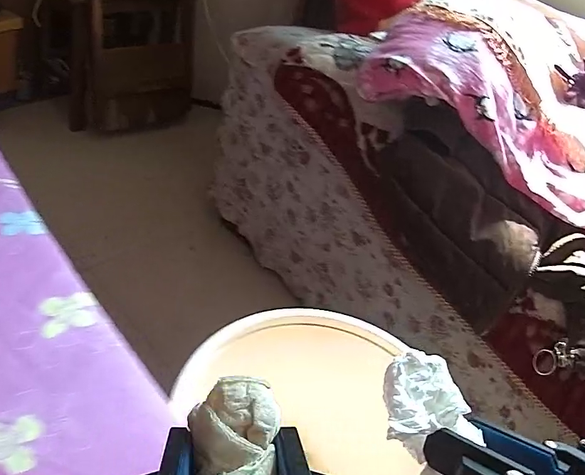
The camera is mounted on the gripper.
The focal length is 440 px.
[INFO] lens-to-surface at (405,434) distance: 16.6 cm.
[INFO] lens-to-surface at (20,110) distance: 134.7 cm.
[INFO] lens-to-surface at (366,298) distance: 74.2 cm.
[INFO] lens-to-surface at (383,224) distance: 64.1 cm.
[INFO] lens-to-surface at (499,433) distance: 17.3 cm.
[INFO] lens-to-surface at (422,271) distance: 59.7 cm.
